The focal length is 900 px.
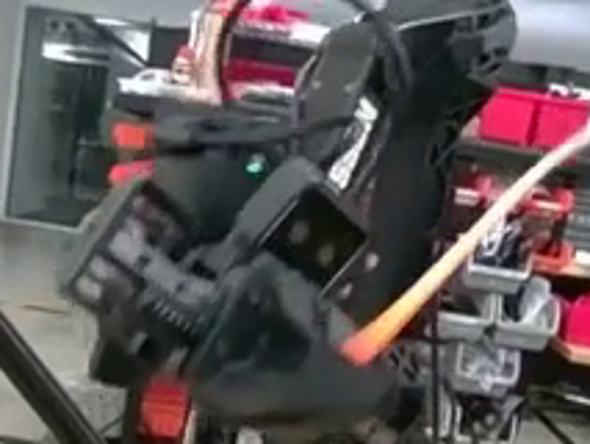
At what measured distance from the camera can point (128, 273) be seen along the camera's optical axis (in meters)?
0.34

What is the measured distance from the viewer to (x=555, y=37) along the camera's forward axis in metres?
4.81

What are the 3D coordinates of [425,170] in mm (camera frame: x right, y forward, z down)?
(81, 586, -31)

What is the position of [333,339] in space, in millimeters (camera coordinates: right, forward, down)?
(16, 380, 50)

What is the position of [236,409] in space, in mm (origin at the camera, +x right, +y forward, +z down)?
(-23, 345, 74)

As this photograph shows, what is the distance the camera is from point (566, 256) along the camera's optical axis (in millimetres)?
2263

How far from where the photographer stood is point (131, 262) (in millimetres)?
341

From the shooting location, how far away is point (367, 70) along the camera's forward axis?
1.789 ft

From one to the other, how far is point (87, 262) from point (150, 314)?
0.04 metres

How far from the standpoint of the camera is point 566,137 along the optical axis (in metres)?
2.21

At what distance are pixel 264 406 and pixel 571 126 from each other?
200.5cm

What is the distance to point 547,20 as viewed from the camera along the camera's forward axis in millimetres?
4804

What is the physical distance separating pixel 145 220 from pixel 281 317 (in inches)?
2.56

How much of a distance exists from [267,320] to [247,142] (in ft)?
0.43

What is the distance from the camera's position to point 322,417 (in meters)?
0.34

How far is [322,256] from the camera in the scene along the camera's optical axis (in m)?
0.42

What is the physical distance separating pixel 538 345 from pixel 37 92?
12.443ft
